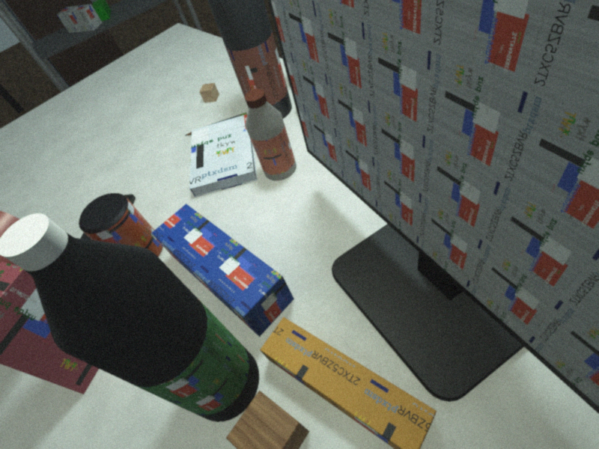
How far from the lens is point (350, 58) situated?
0.319 m

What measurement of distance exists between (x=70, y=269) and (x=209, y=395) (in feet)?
0.647

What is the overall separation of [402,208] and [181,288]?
236mm

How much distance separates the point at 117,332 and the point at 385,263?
342mm

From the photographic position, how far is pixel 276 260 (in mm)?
542

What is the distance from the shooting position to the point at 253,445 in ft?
1.157

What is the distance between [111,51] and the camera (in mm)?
2107

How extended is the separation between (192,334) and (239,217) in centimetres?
32.7

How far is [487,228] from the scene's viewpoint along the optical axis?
28.7 centimetres

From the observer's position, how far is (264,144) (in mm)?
578

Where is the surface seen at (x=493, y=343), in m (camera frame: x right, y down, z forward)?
(0.211, 0.130, 0.402)

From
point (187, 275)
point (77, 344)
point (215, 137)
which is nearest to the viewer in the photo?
point (77, 344)

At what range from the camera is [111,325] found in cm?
23.8

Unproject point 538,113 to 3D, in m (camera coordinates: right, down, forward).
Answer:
(0.127, -0.059, 0.195)

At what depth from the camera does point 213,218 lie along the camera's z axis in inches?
24.47

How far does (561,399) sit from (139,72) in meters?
1.128

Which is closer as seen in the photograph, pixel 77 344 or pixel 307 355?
pixel 77 344

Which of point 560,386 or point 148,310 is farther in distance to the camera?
point 560,386

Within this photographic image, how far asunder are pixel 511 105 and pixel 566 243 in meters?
0.093

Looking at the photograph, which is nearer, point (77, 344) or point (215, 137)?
point (77, 344)

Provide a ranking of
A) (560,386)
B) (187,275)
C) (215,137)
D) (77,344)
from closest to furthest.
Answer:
(77,344), (560,386), (187,275), (215,137)

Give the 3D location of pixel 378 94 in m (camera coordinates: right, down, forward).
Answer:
(0.067, -0.110, 0.313)

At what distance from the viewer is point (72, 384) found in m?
0.460
